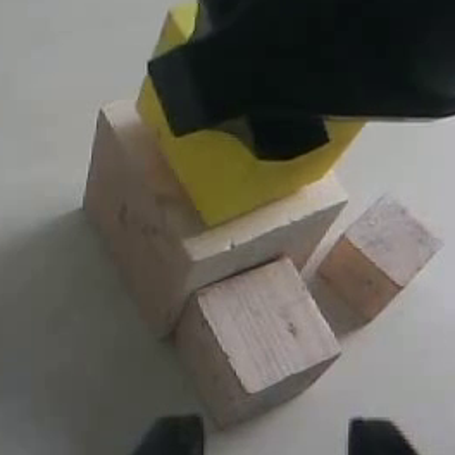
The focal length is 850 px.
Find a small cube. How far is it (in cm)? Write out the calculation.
Pixel: (254, 336)
Endpoints: (190, 372), (318, 308)
Apparent span = sqrt((318 - 190)^2 + (372 - 308)^2) = 143 px
True span: about 6.6 cm
Distance from the camera = focal length * true span / apparent span = 850 * 6.6 / 143 = 39.2 cm
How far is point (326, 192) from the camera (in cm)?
36.6
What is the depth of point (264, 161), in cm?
29.0
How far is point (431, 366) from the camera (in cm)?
43.3
